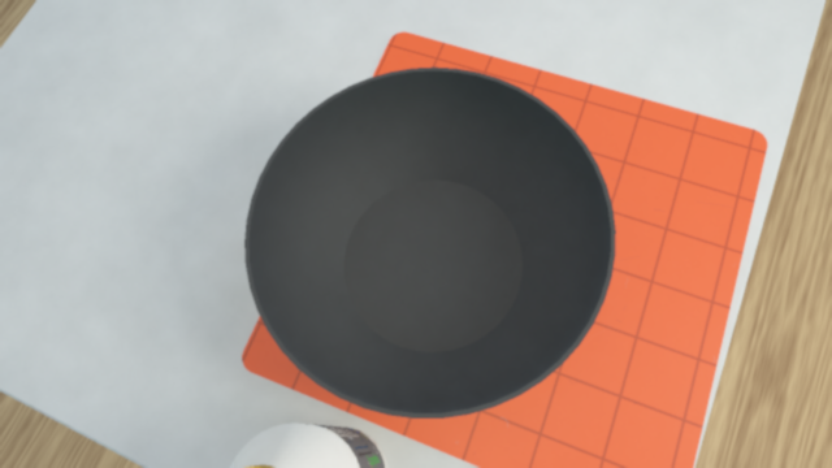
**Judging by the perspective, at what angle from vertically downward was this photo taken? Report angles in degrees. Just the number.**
19

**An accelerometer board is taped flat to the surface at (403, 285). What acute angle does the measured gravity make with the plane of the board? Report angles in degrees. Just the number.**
90

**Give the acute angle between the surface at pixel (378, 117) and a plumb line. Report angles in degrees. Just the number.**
23

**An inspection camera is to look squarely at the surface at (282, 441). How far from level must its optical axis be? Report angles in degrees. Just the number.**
28

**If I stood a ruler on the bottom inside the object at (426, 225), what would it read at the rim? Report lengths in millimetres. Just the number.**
80

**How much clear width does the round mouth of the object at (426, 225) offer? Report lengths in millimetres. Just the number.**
219

